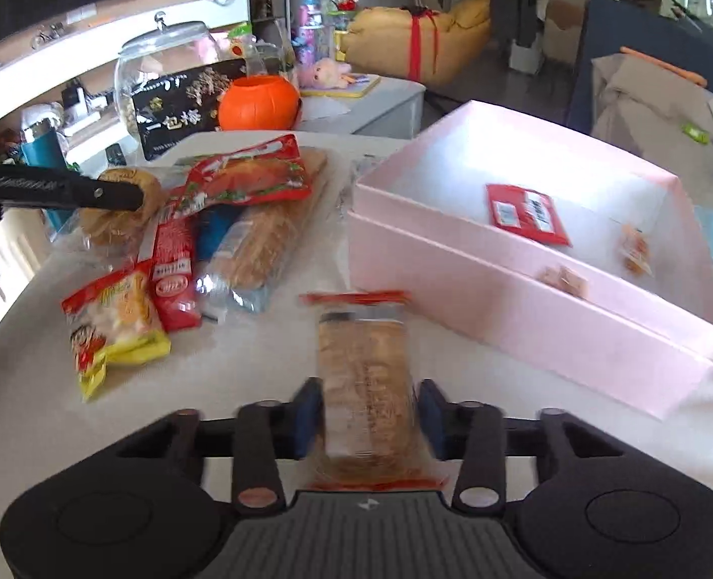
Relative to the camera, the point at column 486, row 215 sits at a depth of 0.27 m.
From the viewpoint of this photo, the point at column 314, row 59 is 2.66 m away.
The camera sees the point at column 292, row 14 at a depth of 2.44 m.
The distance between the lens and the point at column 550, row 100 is 2.38 m.
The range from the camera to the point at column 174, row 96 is 0.60 m.
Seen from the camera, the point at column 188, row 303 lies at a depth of 0.20 m.
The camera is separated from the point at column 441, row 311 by 0.19 m.
